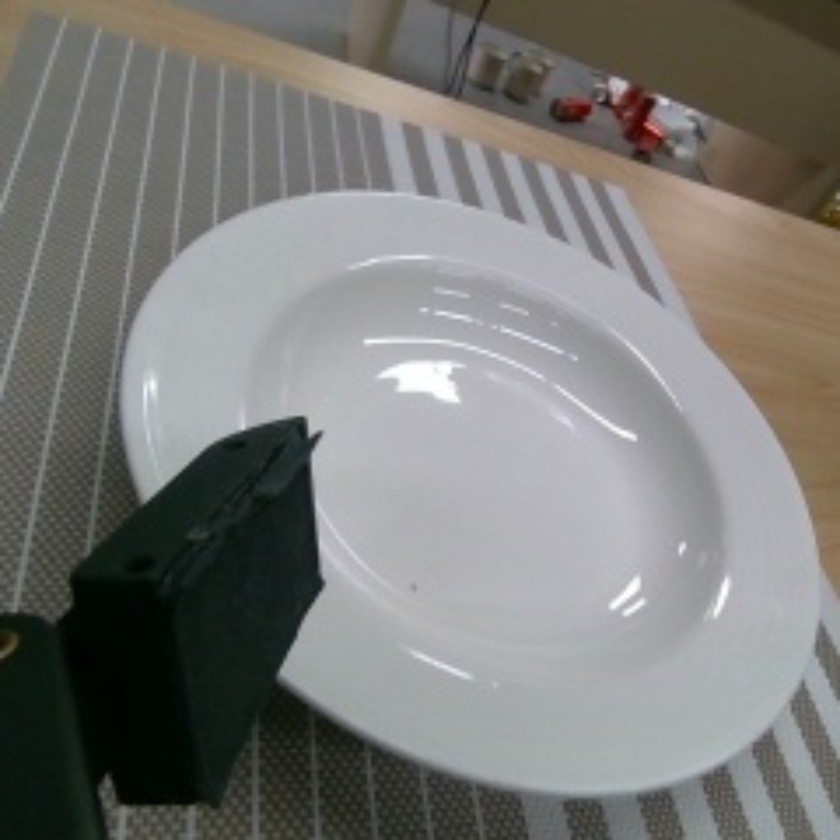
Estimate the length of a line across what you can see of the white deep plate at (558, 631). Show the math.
Physical span ≈ 20.0 cm
Edges: (266, 207), (691, 771)
Span in the image = sqrt((691 - 266)^2 + (771 - 207)^2) = 706 px
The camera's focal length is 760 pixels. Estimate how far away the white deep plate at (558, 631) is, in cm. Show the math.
Distance from the camera = focal length * physical span / span in the image = 760 * 20.0 / 706 = 21.5 cm
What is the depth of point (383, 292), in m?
0.257
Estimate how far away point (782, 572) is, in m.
0.233
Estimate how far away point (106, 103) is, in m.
0.296
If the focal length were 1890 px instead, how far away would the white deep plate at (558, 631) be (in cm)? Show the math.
Distance from the camera = focal length * physical span / span in the image = 1890 * 20.0 / 706 = 53.5 cm
